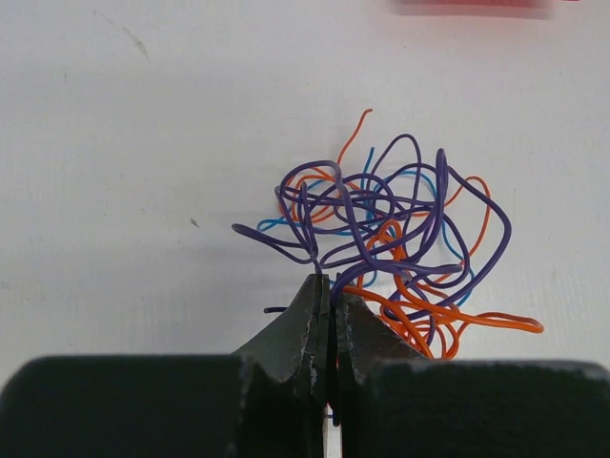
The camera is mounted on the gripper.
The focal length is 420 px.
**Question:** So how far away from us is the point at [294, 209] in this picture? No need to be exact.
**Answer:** approx. 26 centimetres

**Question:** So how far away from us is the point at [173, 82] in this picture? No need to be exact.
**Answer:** approx. 27 centimetres

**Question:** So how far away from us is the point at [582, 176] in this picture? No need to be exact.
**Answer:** approx. 27 centimetres

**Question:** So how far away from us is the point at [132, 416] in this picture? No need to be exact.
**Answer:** approx. 3 centimetres

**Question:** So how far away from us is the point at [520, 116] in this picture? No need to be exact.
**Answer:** approx. 28 centimetres

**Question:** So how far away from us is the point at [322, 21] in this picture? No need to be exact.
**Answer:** approx. 28 centimetres

